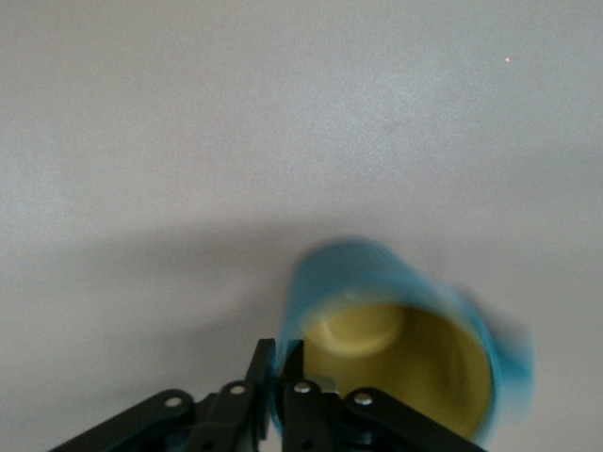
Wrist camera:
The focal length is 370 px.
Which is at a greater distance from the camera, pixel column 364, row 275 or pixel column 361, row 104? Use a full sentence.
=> Out of pixel column 364, row 275 and pixel column 361, row 104, the one further from the camera is pixel column 361, row 104.
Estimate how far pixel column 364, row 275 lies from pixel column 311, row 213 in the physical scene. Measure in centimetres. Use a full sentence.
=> A string stretched from pixel column 311, row 213 to pixel column 364, row 275 would measure 6.2 centimeters.
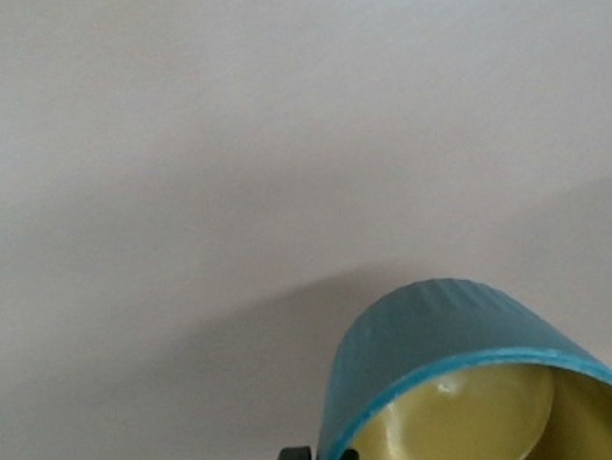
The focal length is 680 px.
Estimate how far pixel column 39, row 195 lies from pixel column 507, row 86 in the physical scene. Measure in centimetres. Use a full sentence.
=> A string stretched from pixel column 507, row 86 to pixel column 39, row 195 would measure 20.9 centimeters.
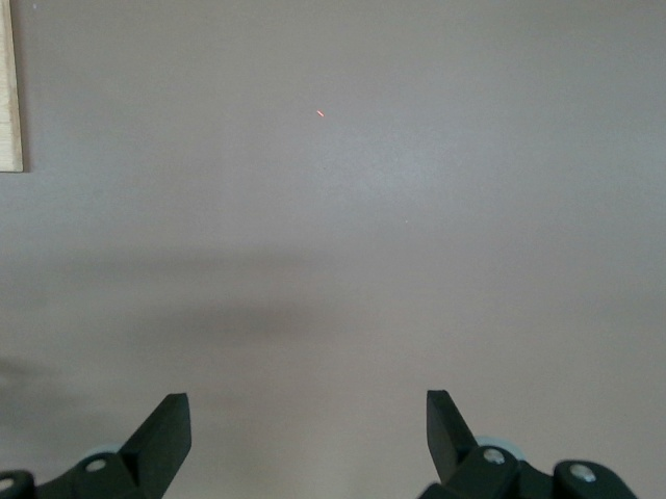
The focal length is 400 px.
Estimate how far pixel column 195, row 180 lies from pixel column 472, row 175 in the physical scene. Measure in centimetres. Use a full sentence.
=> A string stretched from pixel column 472, row 175 to pixel column 195, row 180 would measure 39.4 centimeters.
